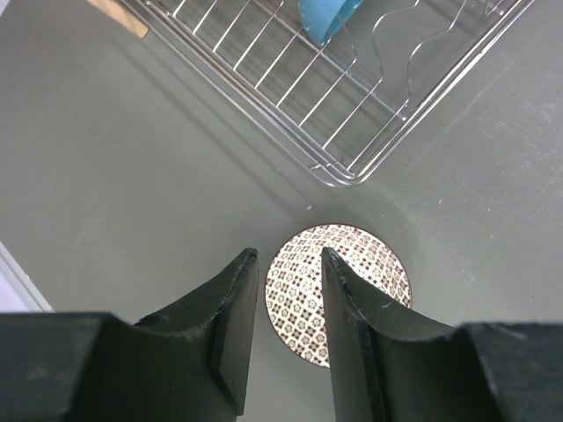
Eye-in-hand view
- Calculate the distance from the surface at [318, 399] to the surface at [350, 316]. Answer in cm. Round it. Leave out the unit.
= 31
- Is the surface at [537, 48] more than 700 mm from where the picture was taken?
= nope
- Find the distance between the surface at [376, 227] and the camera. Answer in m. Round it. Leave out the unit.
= 0.32
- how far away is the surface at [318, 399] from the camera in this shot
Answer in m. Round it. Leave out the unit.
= 0.34
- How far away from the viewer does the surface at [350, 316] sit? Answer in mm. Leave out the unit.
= 77
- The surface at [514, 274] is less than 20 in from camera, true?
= yep
